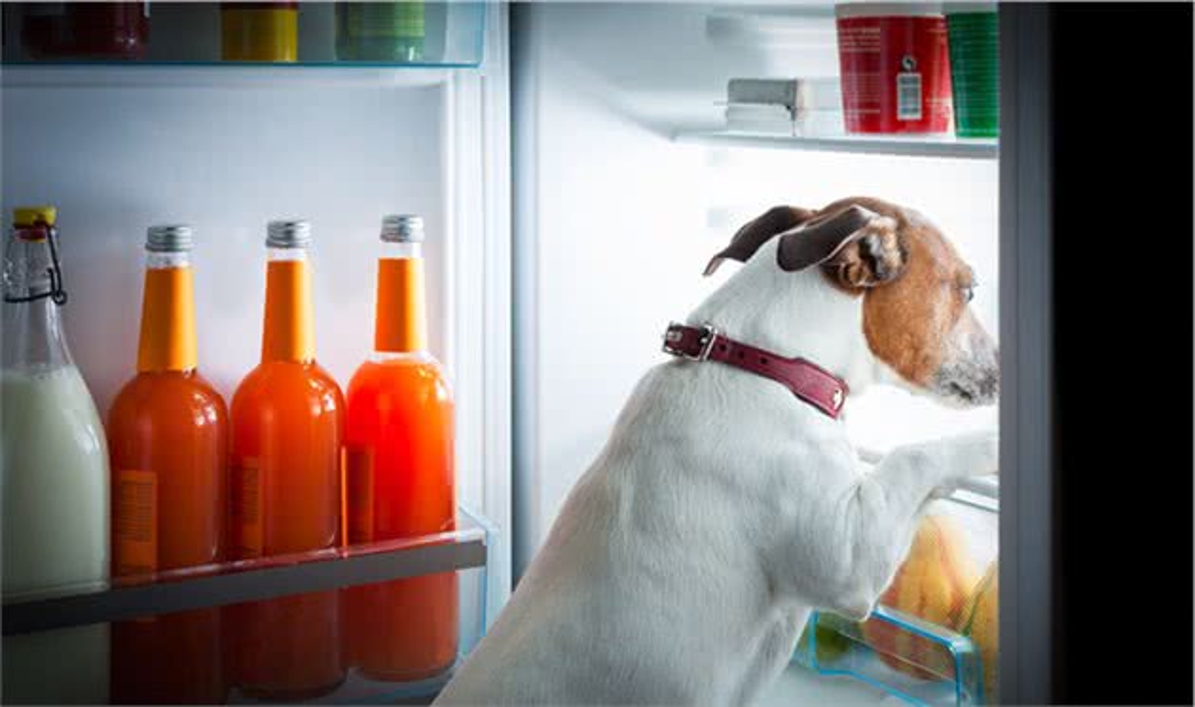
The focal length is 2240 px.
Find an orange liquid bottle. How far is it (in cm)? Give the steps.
Pixel: (403, 474)
Endpoints: (399, 217), (403, 679)
Apparent span = sqrt((403 - 399)^2 + (679 - 217)^2) = 462 px
Real span: about 28.5 cm
Distance = focal length * real span / apparent span = 2240 * 28.5 / 462 = 138.2 cm
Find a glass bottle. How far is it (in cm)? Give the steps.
Pixel: (285, 484)
Endpoints: (285, 696), (289, 222)
Apparent span = sqrt((289 - 285)^2 + (696 - 222)^2) = 474 px
Real span: about 28.3 cm
Distance = focal length * real span / apparent span = 2240 * 28.3 / 474 = 133.7 cm
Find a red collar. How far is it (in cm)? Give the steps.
Pixel: (759, 364)
Endpoints: (666, 330), (845, 397)
Apparent span = sqrt((845 - 666)^2 + (397 - 330)^2) = 191 px
Real span: about 10.3 cm
Distance = focal length * real span / apparent span = 2240 * 10.3 / 191 = 120.8 cm
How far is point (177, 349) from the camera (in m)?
1.31
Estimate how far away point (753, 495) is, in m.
1.19
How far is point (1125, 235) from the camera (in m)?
0.98
